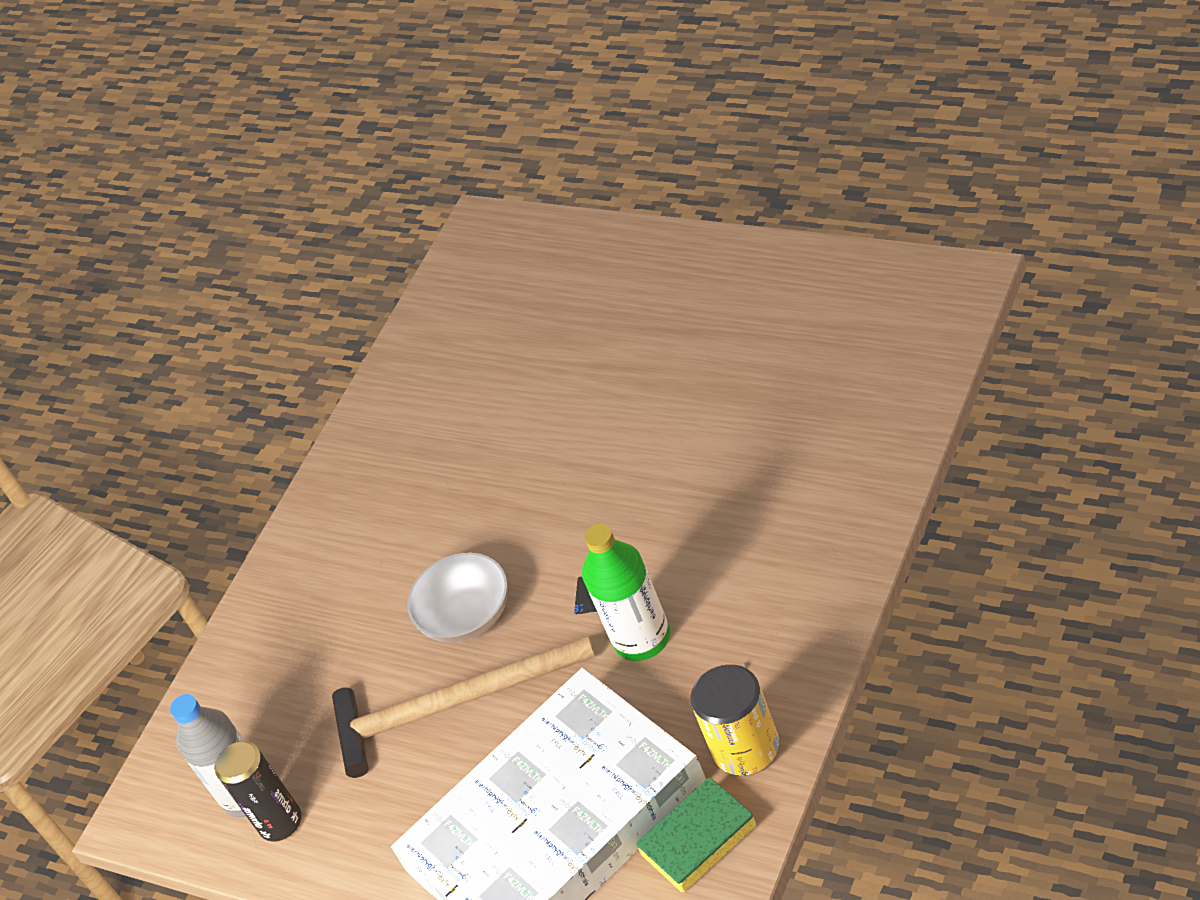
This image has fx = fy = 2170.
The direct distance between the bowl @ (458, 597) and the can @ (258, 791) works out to 0.36 m.
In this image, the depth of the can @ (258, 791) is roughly 2.34 m.
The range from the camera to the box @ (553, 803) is 2.29 m.
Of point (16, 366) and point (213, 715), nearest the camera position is point (213, 715).
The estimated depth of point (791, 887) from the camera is 3.26 m.
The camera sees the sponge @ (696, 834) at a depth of 2.26 m.
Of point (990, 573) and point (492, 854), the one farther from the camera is point (990, 573).
